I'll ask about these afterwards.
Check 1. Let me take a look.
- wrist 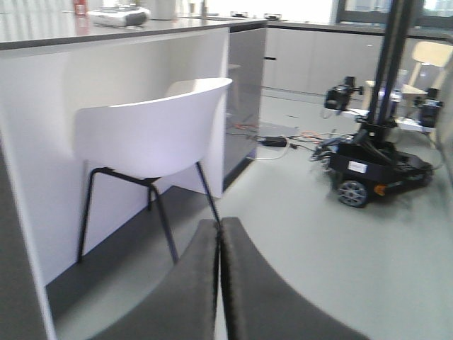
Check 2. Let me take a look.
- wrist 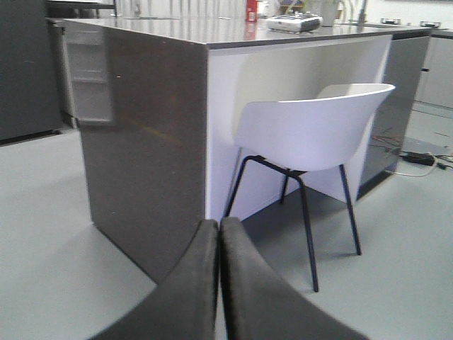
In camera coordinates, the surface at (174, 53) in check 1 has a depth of 1.69 m.
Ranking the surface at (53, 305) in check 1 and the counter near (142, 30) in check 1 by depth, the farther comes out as the surface at (53, 305) in check 1.
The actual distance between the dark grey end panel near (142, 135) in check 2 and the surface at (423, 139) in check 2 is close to 2.80 m.
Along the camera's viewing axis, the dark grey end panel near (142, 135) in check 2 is 1.14 m out.
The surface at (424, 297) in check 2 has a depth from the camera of 1.37 m.
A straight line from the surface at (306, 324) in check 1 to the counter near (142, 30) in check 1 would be 1.09 m long.
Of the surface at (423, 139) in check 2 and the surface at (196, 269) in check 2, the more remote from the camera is the surface at (423, 139) in check 2.
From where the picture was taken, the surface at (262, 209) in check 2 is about 1.89 m away.
